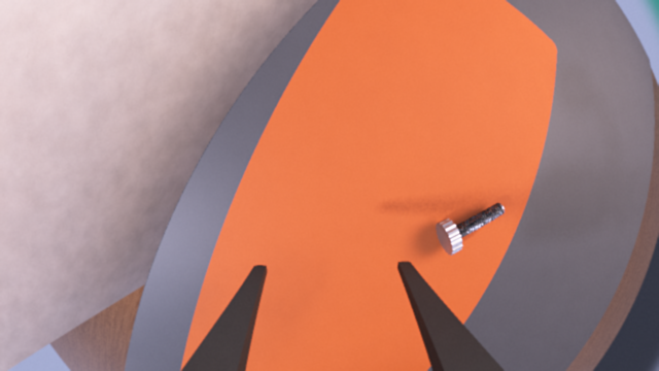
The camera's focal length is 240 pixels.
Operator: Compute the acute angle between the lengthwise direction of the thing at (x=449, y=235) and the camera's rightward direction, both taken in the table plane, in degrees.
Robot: Around 22°.
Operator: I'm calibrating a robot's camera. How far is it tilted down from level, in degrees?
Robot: Around 87°.
